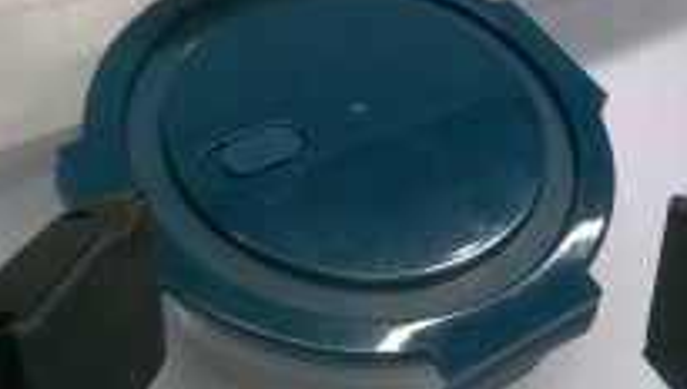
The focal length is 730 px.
> How far off is the spot at column 269, row 48 from whoever took this picture? Say it as you would aloud.
Two hundred eighteen millimetres.
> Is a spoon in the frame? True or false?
False.
> Where in the image can you see the dark teal lid?
column 353, row 142
> Let me know whether the spot at column 625, row 192 is farther from the camera than 200 millimetres. True or false?
True.
